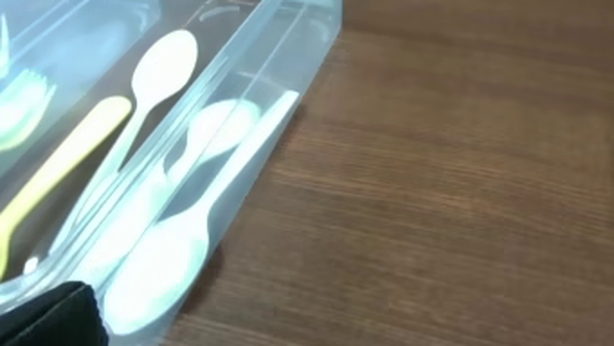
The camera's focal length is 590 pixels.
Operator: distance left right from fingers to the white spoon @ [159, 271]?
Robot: 10.2 cm to the left.
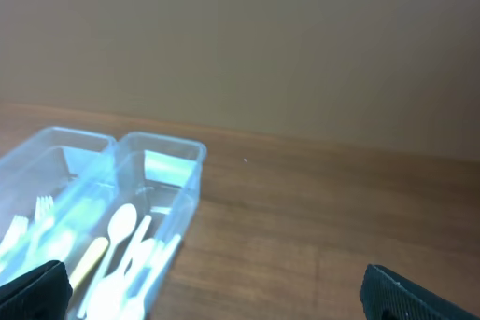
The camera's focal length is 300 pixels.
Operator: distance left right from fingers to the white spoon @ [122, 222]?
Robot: 13.7 cm to the left.
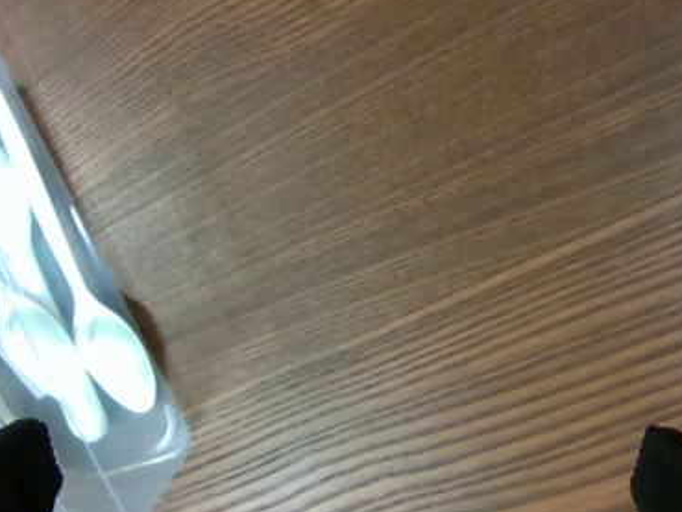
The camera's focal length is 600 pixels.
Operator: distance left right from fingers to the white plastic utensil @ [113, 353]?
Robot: 11.5 cm to the left.
